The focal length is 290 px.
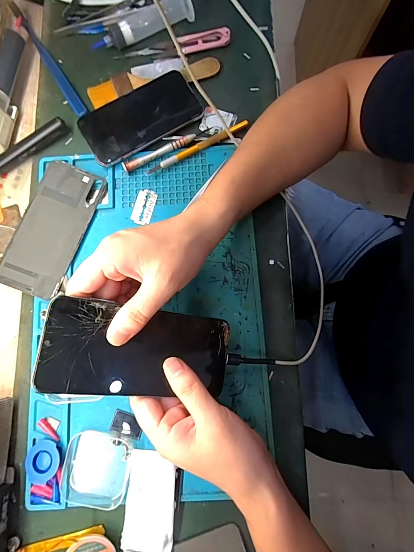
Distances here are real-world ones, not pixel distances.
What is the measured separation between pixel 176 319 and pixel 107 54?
0.357 metres

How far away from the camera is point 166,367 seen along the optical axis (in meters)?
0.240

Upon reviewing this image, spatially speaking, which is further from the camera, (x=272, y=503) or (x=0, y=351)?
(x=0, y=351)

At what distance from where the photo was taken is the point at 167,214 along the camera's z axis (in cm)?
33.5

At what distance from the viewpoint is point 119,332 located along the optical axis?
22.2cm

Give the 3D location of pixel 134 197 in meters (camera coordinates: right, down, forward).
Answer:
(-0.086, -0.093, 0.340)

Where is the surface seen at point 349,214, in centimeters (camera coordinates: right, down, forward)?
(28.1, -12.1, 56.7)

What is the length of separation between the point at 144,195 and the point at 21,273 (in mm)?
162

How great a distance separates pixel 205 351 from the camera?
263mm

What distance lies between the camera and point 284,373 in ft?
0.989

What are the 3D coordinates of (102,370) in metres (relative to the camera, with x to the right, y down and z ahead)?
(-0.083, 0.074, 0.226)

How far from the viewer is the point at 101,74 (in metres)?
0.371

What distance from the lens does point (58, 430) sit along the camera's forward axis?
29.5 cm

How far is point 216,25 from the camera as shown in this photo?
1.211 feet

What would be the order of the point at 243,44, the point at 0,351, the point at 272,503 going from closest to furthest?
the point at 272,503
the point at 0,351
the point at 243,44

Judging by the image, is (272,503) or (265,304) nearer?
(272,503)

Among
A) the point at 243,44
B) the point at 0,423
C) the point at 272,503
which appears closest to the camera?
the point at 272,503

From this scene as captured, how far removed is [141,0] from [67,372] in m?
0.471

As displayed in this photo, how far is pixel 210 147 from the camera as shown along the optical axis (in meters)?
0.342

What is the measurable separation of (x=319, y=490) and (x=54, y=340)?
43.81 inches

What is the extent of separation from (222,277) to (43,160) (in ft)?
0.836

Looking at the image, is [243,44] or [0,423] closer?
[0,423]

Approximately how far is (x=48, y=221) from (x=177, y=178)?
15.5cm
